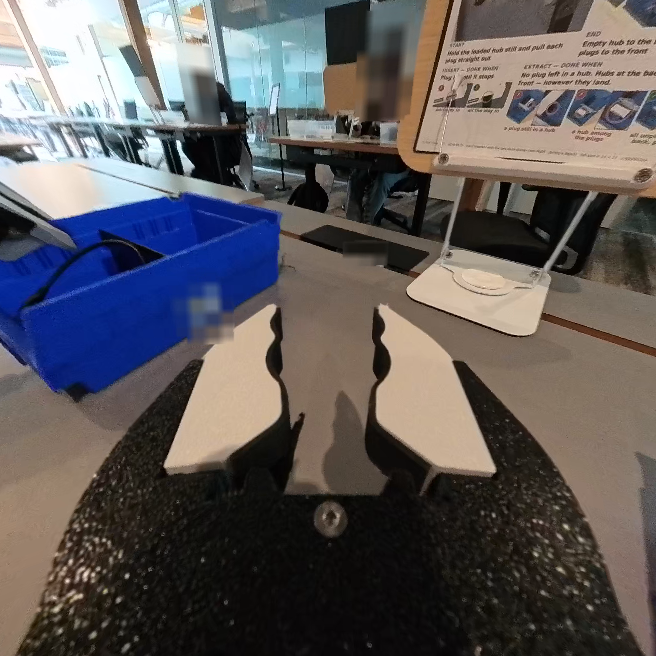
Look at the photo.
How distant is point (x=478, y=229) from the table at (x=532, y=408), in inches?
50.1 inches
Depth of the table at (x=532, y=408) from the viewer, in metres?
0.253 metres
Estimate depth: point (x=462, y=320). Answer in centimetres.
35.8 centimetres
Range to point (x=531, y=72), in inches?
11.7 inches
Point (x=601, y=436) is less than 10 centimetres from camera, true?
No
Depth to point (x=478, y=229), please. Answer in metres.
1.285 metres
